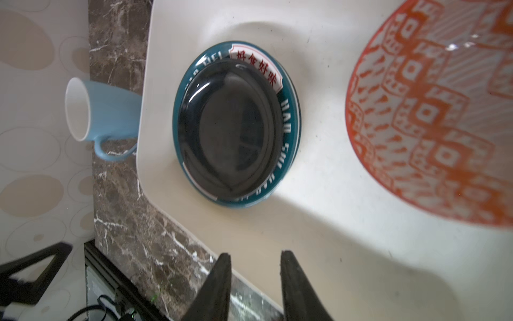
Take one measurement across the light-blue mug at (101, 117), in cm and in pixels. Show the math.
Physical span ≈ 9.3 cm
Edges: (94, 150), (108, 85)
Span in pixels = sqrt((108 - 94)^2 + (150 - 85)^2) = 66 px
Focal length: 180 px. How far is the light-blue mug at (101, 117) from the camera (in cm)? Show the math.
Distance = focal length * physical span / span in pixels = 180 * 9.3 / 66 = 25.4 cm
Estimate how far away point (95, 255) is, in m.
0.538
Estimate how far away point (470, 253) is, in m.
0.147
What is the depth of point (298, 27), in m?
0.196
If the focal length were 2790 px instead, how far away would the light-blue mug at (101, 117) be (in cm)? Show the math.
Distance = focal length * physical span / span in pixels = 2790 * 9.3 / 66 = 393.1 cm
